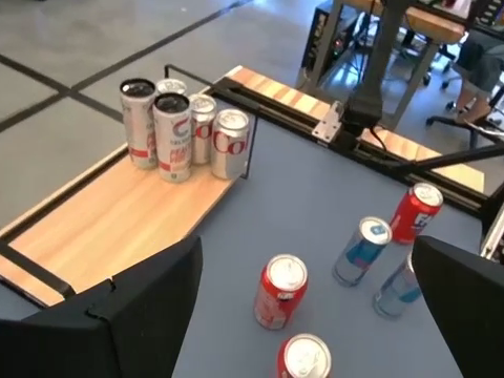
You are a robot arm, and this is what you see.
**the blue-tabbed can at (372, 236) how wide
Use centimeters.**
4.8 centimeters

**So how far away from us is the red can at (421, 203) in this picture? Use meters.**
0.614 meters

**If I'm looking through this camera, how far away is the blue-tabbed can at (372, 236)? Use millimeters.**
513 millimeters

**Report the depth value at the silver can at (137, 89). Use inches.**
21.0 inches

